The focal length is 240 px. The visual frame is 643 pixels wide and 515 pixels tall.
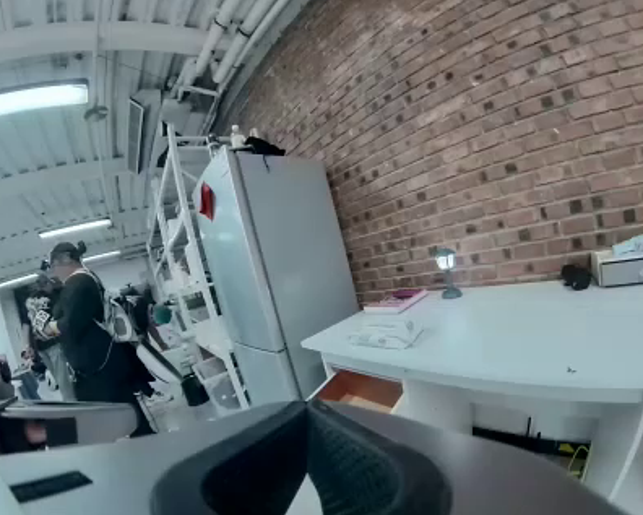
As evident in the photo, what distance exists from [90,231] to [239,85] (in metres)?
4.13

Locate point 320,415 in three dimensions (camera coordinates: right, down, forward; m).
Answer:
(0.000, 0.064, 0.088)

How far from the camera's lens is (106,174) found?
2552 mm

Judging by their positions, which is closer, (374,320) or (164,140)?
(374,320)

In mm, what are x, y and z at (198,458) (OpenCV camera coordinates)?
(-35, 58, 52)

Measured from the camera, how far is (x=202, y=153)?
143.6 cm

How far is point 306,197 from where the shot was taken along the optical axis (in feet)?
3.77

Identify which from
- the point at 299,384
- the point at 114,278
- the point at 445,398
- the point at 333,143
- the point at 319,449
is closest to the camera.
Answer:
the point at 319,449

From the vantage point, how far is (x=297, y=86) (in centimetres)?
138.7

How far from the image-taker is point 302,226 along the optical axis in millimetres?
1102

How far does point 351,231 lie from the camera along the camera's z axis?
1.31 m

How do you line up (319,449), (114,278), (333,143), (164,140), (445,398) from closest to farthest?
1. (319,449)
2. (445,398)
3. (333,143)
4. (164,140)
5. (114,278)

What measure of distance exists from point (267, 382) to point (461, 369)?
2.937 feet

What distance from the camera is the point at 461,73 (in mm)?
768

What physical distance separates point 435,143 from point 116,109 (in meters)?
2.82

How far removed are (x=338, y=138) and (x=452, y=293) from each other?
94.0 cm

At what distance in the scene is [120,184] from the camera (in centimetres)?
321.1

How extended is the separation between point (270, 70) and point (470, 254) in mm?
1744

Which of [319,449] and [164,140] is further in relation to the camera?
[164,140]

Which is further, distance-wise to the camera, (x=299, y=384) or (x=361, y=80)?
(x=361, y=80)

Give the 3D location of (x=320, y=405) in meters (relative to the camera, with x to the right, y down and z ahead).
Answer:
(0.000, 0.063, 0.095)

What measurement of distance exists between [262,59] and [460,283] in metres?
1.99

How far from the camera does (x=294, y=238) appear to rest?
1058mm
